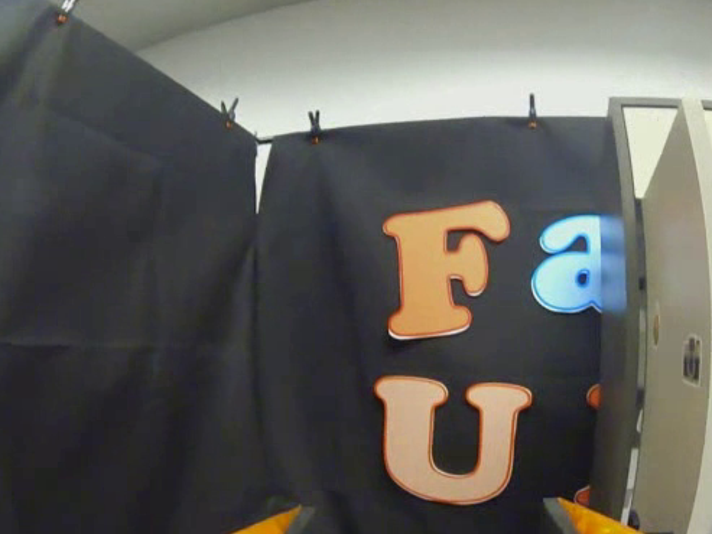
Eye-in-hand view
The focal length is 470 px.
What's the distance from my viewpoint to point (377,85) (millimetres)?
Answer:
Somewhere near 571 mm.
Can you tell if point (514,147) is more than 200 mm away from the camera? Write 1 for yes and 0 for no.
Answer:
1
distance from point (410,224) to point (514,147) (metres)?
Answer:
Straight line: 0.102 m.
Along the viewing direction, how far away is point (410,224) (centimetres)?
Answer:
Somewhere near 33.4 cm.
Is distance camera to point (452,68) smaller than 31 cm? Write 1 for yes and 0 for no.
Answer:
0
